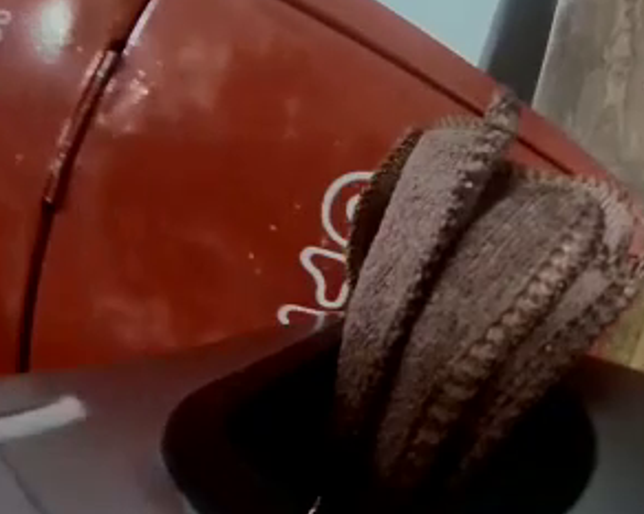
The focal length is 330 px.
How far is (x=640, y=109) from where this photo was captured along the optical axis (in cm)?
18.0

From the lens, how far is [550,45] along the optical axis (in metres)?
0.28

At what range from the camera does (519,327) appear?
5.5 centimetres

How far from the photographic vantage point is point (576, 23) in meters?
0.25

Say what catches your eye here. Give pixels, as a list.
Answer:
- closed red box [131,157]
- cloth [475,265]

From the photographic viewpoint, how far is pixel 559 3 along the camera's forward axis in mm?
272

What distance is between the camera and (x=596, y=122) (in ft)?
0.73

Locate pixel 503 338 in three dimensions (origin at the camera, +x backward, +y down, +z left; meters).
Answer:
(-0.056, 0.016, -0.032)

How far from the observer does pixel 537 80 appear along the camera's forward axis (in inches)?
11.71

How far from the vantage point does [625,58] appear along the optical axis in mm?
192

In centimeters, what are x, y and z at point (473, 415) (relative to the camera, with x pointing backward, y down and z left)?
(-6.2, 3.3, -2.8)
